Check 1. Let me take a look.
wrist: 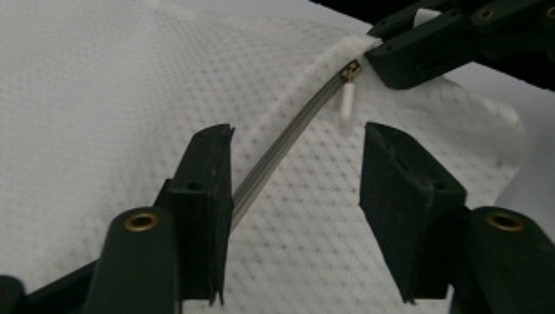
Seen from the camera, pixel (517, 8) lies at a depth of fifteen centimetres.
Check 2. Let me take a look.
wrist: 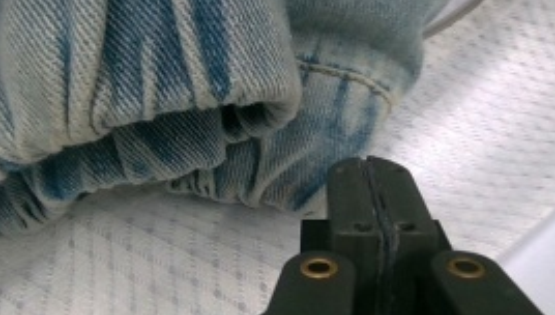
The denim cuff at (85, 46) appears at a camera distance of nine centimetres.
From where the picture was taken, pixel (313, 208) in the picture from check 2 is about twelve centimetres away.
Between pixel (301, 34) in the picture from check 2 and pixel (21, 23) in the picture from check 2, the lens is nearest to pixel (21, 23) in the picture from check 2.
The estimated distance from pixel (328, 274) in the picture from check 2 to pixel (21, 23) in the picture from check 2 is eight centimetres.
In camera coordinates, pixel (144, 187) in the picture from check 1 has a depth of twenty centimetres.
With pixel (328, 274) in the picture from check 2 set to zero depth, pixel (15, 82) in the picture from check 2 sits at three centimetres.
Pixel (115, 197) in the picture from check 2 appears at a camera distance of fourteen centimetres.
